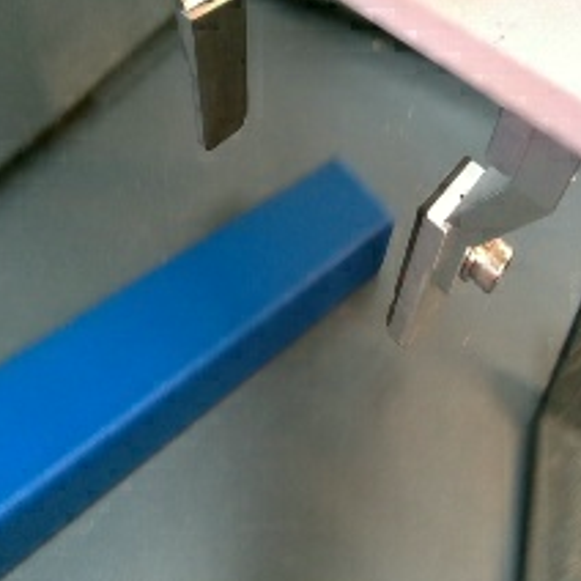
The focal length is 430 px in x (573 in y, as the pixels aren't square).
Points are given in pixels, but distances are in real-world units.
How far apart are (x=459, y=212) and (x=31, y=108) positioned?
0.169 meters

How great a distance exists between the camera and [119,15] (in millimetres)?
206

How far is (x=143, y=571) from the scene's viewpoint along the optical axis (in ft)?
0.357

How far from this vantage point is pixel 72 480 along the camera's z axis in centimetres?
10.3

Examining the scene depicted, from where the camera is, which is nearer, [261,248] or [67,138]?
[261,248]

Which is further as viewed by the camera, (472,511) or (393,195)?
(393,195)

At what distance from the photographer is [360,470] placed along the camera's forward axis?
0.128m

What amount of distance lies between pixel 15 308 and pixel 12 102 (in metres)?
0.070

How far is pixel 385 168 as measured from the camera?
197 mm

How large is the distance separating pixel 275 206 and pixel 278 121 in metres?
0.071

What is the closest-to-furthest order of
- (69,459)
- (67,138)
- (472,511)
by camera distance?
(69,459)
(472,511)
(67,138)

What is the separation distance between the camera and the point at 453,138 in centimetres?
21.3

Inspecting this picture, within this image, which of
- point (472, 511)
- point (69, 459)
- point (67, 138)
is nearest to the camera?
point (69, 459)

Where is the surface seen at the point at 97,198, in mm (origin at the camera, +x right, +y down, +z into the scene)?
(-78, -28, 171)

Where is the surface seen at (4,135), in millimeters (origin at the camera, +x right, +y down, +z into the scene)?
(-114, -46, 166)

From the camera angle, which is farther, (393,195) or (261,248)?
(393,195)

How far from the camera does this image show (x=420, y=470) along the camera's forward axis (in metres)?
0.129

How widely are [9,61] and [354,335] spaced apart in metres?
0.160

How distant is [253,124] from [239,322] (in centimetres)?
10.3

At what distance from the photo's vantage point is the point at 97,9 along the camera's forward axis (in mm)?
198

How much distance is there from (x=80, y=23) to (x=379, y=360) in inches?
6.80

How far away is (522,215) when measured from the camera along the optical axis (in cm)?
9.8

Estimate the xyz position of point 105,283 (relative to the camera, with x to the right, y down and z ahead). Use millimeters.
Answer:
(-66, -2, 151)
